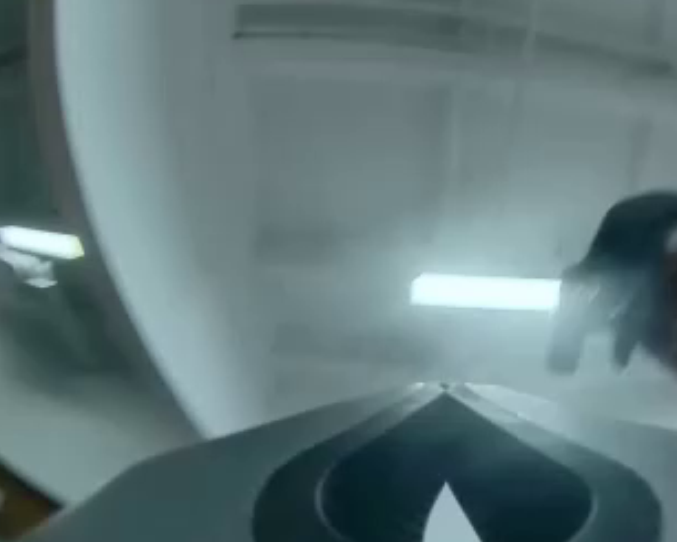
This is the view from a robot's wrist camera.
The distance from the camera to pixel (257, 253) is 261.9 cm.
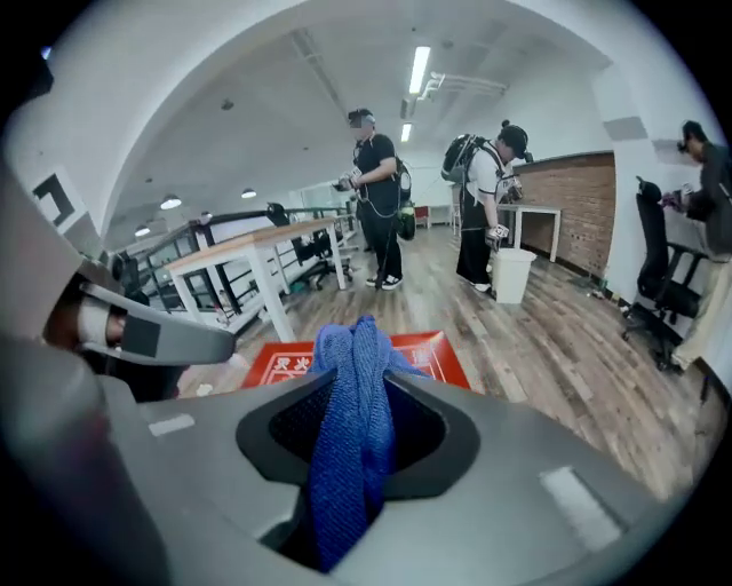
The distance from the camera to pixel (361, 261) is 273.4 cm.
